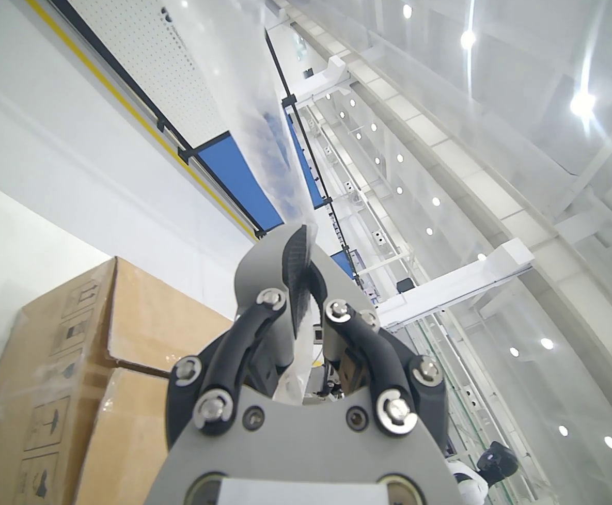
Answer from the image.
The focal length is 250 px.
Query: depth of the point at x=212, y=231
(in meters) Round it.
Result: roughly 2.2 meters
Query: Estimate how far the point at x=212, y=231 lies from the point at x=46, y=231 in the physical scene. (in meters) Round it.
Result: roughly 1.9 meters
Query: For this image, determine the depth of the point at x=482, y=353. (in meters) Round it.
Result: roughly 5.9 meters
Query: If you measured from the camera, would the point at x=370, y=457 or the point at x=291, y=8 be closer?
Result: the point at x=370, y=457
